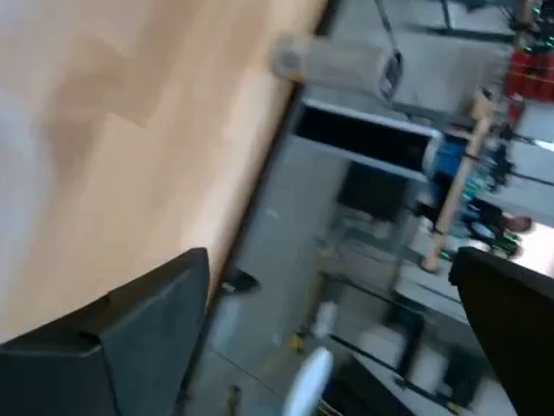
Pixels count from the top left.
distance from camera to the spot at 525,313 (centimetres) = 8
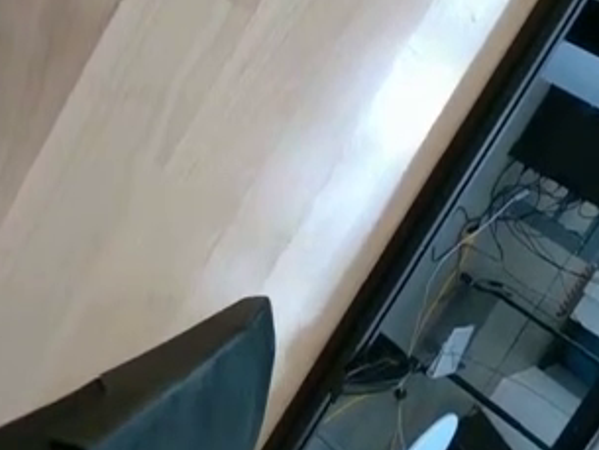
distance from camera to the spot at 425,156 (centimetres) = 38
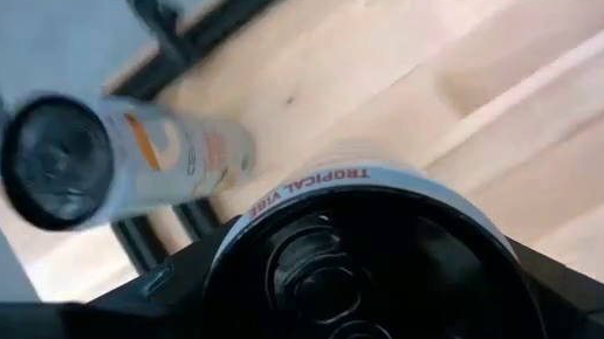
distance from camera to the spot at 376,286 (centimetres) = 7
